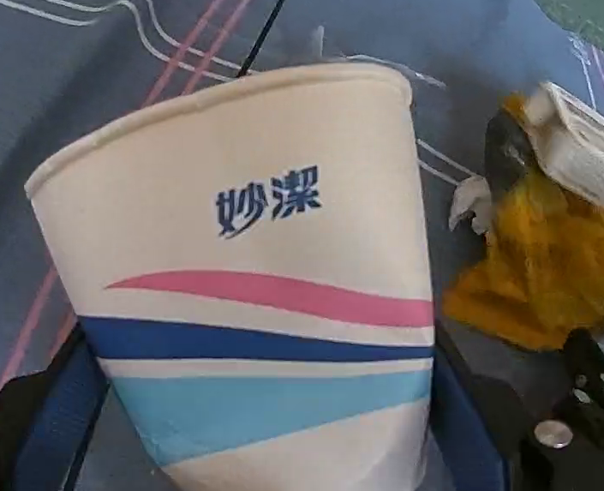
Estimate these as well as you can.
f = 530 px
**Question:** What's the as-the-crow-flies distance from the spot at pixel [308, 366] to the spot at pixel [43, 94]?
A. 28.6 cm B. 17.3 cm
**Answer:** B

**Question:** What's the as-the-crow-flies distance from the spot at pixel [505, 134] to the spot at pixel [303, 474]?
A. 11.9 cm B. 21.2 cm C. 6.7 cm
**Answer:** B

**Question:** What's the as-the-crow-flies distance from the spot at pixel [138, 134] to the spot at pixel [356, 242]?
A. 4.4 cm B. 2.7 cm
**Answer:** A

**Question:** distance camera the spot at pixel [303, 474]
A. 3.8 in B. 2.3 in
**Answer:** A

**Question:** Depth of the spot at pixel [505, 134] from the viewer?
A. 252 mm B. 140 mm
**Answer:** A

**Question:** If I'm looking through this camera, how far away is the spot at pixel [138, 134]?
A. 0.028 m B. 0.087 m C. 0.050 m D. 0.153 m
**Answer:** B

